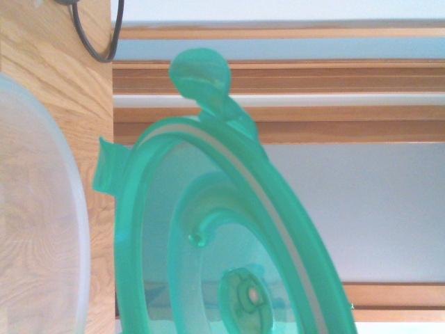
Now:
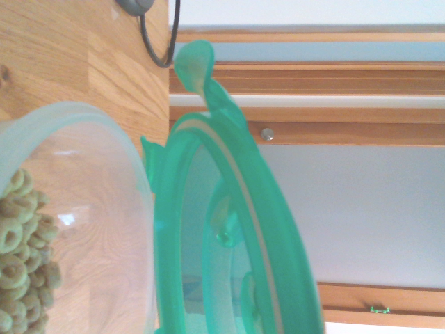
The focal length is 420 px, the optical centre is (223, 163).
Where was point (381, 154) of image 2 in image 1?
[342, 153]
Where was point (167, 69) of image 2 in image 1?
[109, 65]
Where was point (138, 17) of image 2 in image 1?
[69, 6]
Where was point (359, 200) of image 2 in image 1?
[322, 199]
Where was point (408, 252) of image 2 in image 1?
[369, 249]
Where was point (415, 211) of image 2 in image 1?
[375, 209]
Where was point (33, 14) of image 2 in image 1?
out of view
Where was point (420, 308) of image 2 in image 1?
[382, 304]
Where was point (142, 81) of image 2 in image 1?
[76, 77]
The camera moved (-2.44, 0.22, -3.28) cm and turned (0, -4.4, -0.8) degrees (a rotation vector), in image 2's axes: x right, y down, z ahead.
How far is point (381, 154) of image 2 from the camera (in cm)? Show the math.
In image 1: (342, 153)
Lens distortion: small
Without the rotation = (342, 153) rotated by (0, 4.4, 0.8) degrees = (378, 155)
Disparity in x = 378 - 381 = -3 px, too small to triangulate
Estimated depth ~ 233.5 cm
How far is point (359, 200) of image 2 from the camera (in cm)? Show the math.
In image 1: (322, 199)
Lens distortion: small
Without the rotation = (322, 199) rotated by (0, 4.4, 0.8) degrees = (356, 201)
Disparity in x = 356 - 359 = -3 px, too small to triangulate
Estimated depth ~ 240.4 cm
